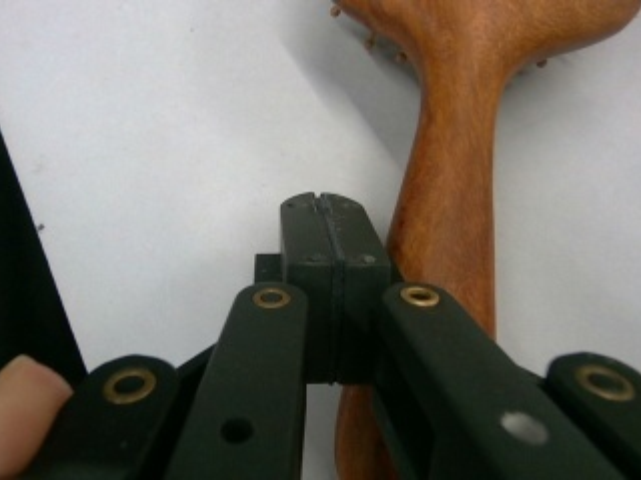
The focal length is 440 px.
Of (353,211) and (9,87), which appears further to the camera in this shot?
(9,87)

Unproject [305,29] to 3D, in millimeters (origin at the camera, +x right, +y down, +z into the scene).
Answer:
(-5, -72, 147)

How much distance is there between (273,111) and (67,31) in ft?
0.270

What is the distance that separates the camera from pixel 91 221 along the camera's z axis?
0.388ft

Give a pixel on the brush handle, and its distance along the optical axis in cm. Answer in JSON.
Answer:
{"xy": [449, 201], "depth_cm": 10.4}

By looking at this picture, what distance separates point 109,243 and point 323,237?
0.064 m

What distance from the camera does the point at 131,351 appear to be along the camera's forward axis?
10.6 centimetres

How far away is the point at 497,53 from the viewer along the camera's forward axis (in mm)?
110

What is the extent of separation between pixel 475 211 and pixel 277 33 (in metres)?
0.092

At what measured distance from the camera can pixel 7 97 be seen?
0.439ft

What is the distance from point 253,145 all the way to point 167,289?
0.161 ft

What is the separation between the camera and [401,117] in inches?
5.29

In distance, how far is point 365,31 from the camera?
0.483ft

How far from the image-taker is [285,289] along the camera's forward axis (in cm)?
7.8

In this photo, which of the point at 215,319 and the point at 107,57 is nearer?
the point at 215,319

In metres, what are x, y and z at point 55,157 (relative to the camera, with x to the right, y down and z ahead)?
(-0.080, -0.025, 0.126)

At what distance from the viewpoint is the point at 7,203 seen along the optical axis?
0.702ft

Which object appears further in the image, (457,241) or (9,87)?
(9,87)
